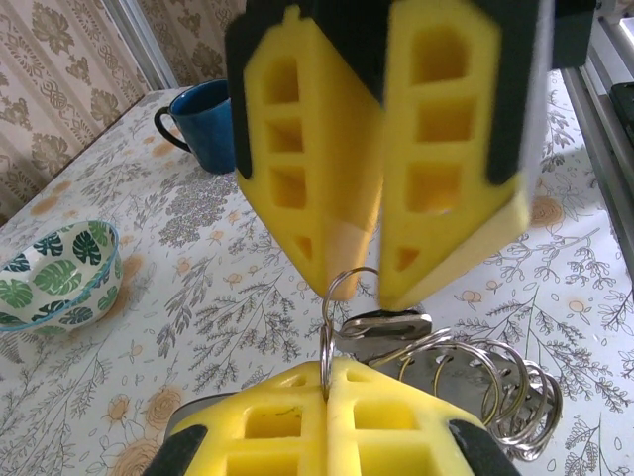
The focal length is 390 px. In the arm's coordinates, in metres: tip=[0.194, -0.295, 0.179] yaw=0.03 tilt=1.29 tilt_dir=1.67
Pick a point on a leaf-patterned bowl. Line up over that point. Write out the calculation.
Leaf-patterned bowl: pixel (60, 285)
Going straight down, the gripper lands: below the picture
Error right in the picture ≈ -0.300 m
Error up in the picture ≈ 0.203 m
Picture right, in the arm's axes = (cos(yaw), sin(yaw)) = (cos(0.03), sin(0.03)) = (1.000, 0.030)
Picture up, in the arm's axes = (-sin(yaw), cos(yaw)) = (-0.030, 1.000)
Move = error right × picture right + error up × picture up = -0.300 × (1.000, 0.030) + 0.203 × (-0.030, 1.000) = (-0.306, 0.194) m
New position = tip + move = (0.194, -0.295) + (-0.306, 0.194) = (-0.112, -0.101) m
Distance to move = √((-0.306)² + 0.194²) = 0.362 m
Lined up already (within 0.02 m)? 0.362 ≥ 0.02, so no
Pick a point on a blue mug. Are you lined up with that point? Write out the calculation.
Blue mug: pixel (205, 113)
Going straight down, the gripper lands: below the picture
Error right in the picture ≈ -0.145 m
Error up in the picture ≈ 0.356 m
Picture right, in the arm's axes = (cos(yaw), sin(yaw)) = (cos(0.03), sin(0.03)) = (1.000, 0.030)
Picture up, in the arm's axes = (-sin(yaw), cos(yaw)) = (-0.030, 1.000)
Move = error right × picture right + error up × picture up = -0.145 × (1.000, 0.030) + 0.356 × (-0.030, 1.000) = (-0.156, 0.352) m
New position = tip + move = (0.194, -0.295) + (-0.156, 0.352) = (0.038, 0.057) m
Distance to move = √((-0.156)² + 0.352²) = 0.385 m
Lined up (within 0.02 m)? 0.385 ≥ 0.02, so no
